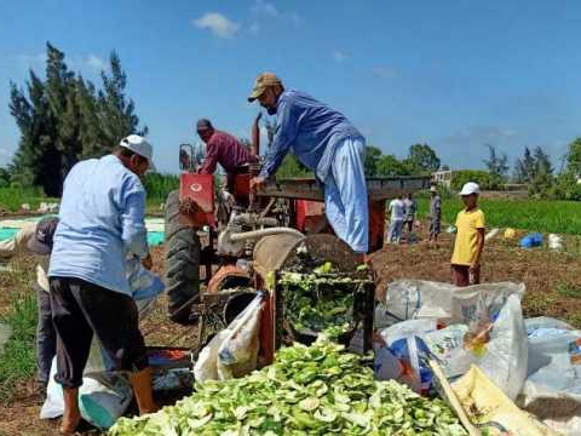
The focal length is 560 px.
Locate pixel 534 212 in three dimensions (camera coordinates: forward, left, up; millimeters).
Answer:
(25029, -10853, 243)

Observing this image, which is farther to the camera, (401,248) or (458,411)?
(401,248)

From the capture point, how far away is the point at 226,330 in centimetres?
310

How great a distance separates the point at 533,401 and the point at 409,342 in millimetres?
737

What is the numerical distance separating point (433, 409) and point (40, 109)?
118ft

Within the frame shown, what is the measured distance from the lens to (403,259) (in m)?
11.1

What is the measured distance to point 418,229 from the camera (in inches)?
761

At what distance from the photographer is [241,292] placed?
364 cm

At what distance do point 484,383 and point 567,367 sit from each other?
61 centimetres

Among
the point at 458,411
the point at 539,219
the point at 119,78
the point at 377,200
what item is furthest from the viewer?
the point at 119,78

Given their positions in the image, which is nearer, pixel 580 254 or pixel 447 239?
pixel 580 254

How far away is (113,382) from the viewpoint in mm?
3299

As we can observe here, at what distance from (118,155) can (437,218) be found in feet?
40.7

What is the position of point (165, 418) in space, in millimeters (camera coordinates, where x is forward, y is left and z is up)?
(2505, 569, -909)

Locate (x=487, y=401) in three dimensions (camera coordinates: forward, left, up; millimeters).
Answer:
(2656, -931, -869)

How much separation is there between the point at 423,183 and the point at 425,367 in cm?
133

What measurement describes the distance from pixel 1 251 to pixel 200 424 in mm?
2203

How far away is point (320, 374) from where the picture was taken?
251 cm

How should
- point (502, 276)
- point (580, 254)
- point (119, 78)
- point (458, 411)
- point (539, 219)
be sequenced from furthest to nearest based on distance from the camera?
1. point (119, 78)
2. point (539, 219)
3. point (580, 254)
4. point (502, 276)
5. point (458, 411)

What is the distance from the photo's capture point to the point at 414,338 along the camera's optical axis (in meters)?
3.36

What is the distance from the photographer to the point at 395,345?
3.38 m

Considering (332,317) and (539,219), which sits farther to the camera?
(539,219)

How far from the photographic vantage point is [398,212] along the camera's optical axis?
1412 centimetres
